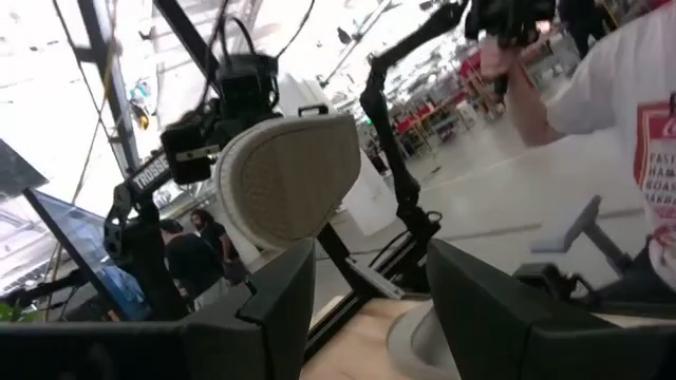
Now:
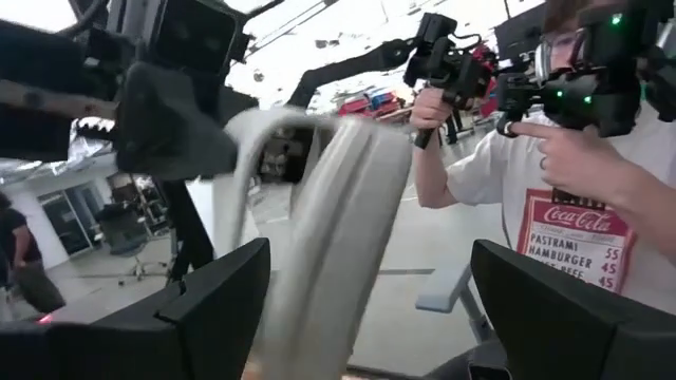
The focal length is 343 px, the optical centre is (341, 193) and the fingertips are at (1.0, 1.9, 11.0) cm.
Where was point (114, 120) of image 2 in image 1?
[219, 153]
